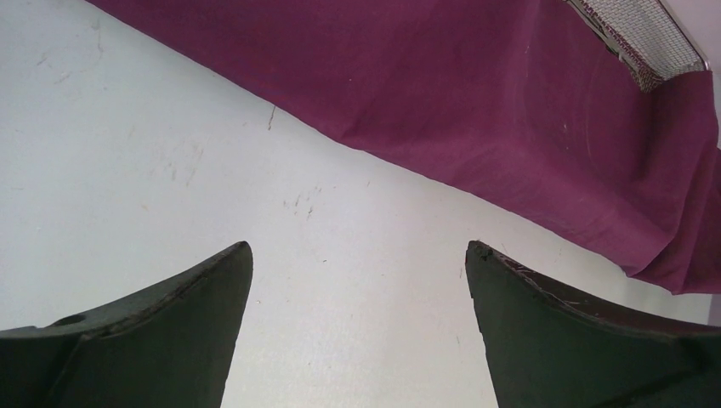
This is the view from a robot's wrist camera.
Q1. Relative to the camera, is the spot at column 51, row 315 nearer than the spot at column 632, row 250? Yes or no?
A1. yes

Q2. How far does the camera sit from the spot at column 468, row 385? [mm] No need to be exact. Leave out the unit.
A2. 385

Q3. Measure how far the spot at column 393, row 325 and the spot at column 535, row 382 are from each other. [mm] No need to be exact. Leave out the unit.
A3. 256

